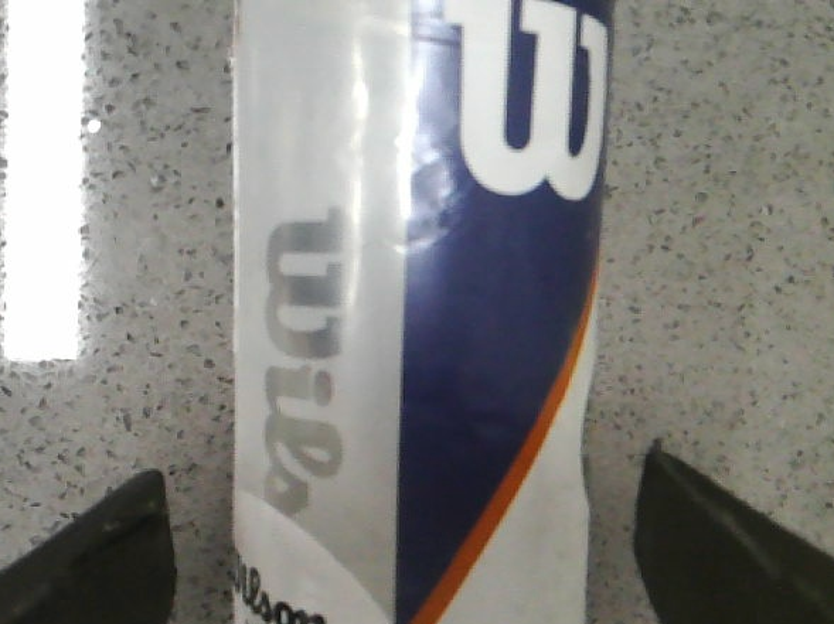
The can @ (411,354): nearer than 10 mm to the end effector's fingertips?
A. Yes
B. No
B. No
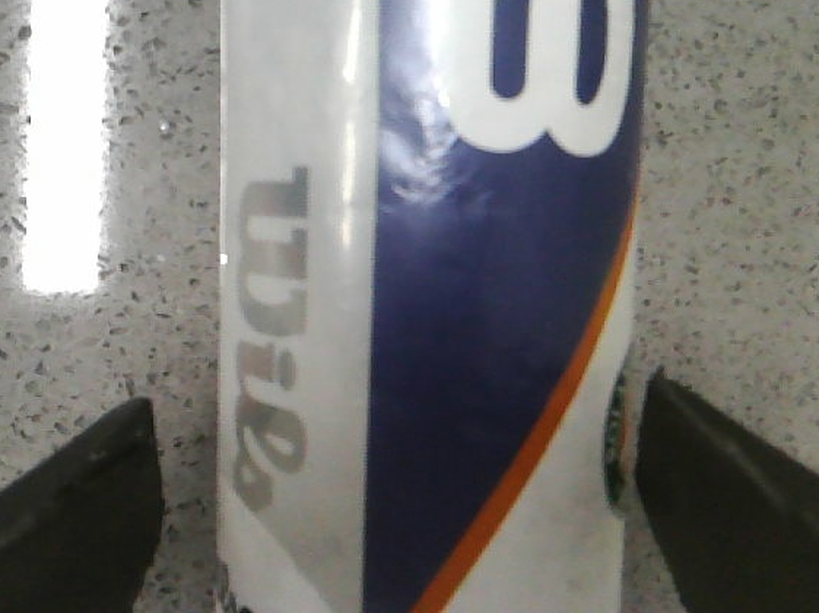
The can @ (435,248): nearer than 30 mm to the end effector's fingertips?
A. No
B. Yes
A. No
